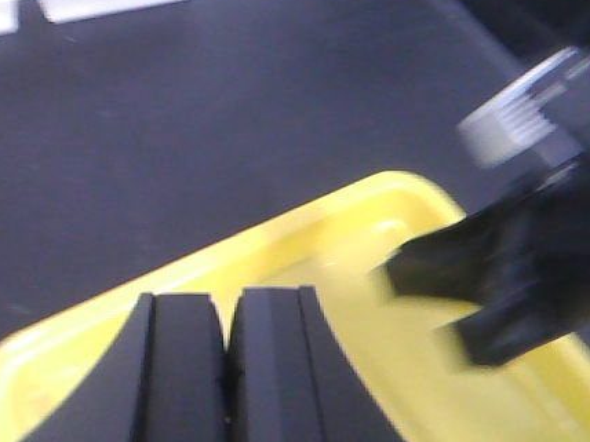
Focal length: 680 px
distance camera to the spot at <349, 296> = 46 centimeters
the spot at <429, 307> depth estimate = 47 centimeters
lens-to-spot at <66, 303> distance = 40 centimeters
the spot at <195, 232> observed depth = 45 centimeters
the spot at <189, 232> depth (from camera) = 45 centimeters
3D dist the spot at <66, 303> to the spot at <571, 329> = 27 centimeters
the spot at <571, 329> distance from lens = 31 centimeters
